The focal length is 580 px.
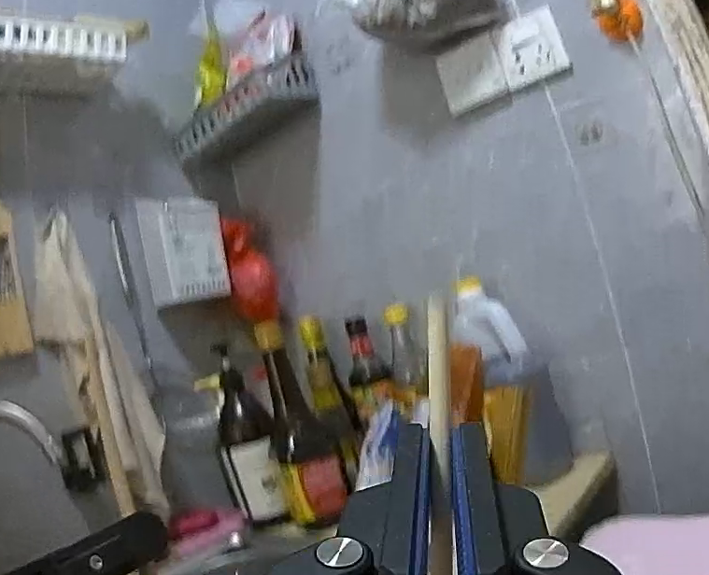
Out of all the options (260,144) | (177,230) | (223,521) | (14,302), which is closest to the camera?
(14,302)

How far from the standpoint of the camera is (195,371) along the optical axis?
0.87 meters

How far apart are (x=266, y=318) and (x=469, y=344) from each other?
377 mm

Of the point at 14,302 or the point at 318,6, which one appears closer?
the point at 14,302

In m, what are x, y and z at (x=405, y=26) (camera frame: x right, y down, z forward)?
(0.057, -0.326, 0.665)

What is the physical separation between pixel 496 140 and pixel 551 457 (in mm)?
394

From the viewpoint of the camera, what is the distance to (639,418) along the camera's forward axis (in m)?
0.61

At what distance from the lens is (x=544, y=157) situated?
2.146 feet

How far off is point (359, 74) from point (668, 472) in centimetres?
69.4

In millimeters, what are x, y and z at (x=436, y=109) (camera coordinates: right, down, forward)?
(106, -239, 740)

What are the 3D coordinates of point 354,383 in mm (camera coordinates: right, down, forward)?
(-1, 134, 802)

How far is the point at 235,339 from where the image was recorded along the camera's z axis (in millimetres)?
934

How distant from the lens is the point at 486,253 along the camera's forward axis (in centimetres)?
72.0

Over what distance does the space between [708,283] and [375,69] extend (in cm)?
53.9

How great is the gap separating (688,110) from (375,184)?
0.44 meters

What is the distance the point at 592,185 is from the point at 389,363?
379mm

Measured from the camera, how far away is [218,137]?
882 mm

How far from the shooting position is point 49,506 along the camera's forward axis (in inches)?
25.33

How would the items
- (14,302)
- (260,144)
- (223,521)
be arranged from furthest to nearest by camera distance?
(260,144), (223,521), (14,302)

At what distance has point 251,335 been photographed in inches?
36.98

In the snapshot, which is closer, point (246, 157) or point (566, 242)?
point (566, 242)

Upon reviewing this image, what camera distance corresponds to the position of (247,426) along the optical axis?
2.497 ft

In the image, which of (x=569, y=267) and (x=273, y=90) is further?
(x=273, y=90)
